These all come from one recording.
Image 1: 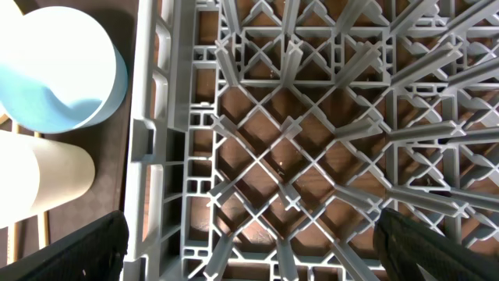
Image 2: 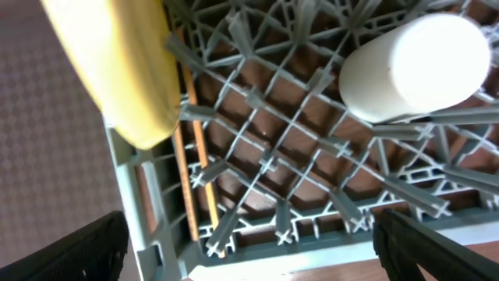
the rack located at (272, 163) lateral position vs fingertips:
1 inch right
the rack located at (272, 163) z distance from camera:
10 inches
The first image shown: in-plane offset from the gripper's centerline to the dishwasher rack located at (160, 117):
3 inches left; 0 inches up
